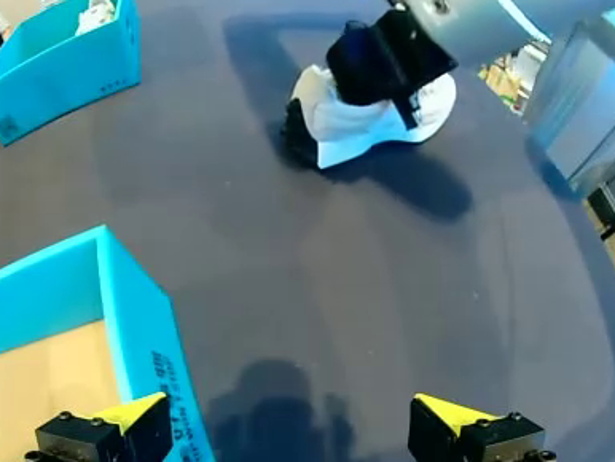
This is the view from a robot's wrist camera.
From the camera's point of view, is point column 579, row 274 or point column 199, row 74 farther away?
point column 199, row 74

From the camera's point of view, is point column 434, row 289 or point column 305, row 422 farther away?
point column 434, row 289

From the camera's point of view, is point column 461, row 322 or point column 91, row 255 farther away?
point column 461, row 322

